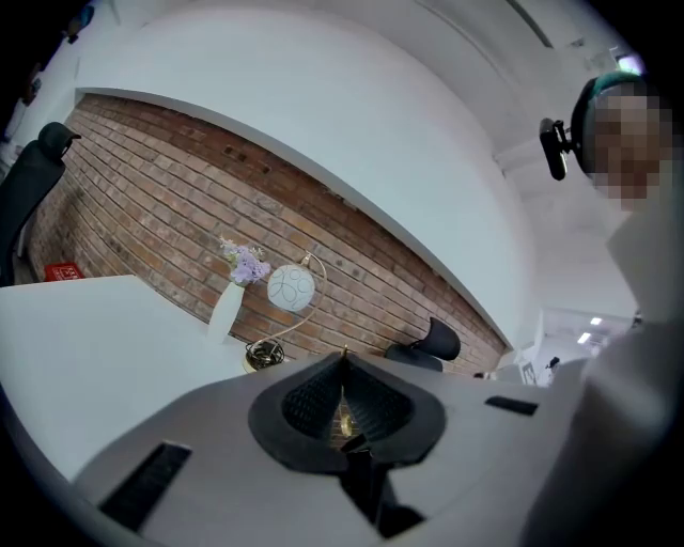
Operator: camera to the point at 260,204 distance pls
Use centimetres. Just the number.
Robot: 54.9
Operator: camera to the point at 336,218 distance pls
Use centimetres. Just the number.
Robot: 65.1
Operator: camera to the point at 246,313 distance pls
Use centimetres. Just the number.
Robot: 54.9
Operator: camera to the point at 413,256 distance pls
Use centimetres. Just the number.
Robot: 80.1
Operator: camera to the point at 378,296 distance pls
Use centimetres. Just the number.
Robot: 74.1
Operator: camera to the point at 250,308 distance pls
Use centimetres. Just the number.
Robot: 55.4
